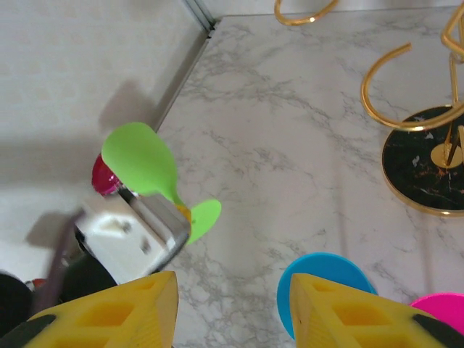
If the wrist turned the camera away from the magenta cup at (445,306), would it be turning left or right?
left
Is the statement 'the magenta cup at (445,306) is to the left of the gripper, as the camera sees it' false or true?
false
